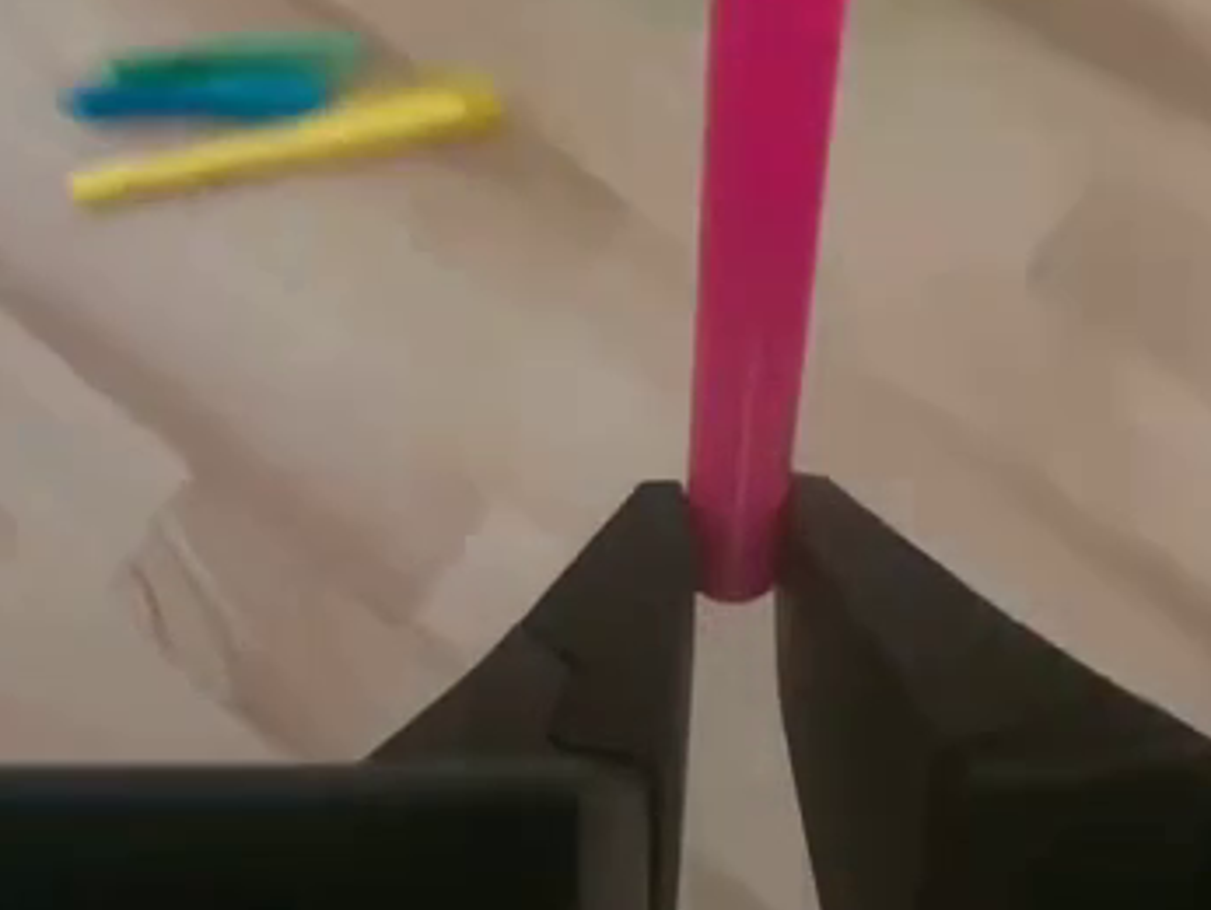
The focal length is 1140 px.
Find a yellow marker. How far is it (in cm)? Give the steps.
Position in the image: (379, 120)
Edge pixels: (72, 181), (499, 100)
Size in pixels = √((499 − 72)² + (181 − 100)²) = 435 px
Actual size ≈ 13.7 cm
Distance from the camera = focal length × actual size ÷ size in pixels = 1140 × 13.7 ÷ 435 = 35.9 cm
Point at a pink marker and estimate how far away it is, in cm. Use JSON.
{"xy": [768, 12], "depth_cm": 8.3}
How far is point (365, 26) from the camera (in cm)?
36.1
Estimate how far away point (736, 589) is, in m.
0.11
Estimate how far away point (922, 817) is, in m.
0.07
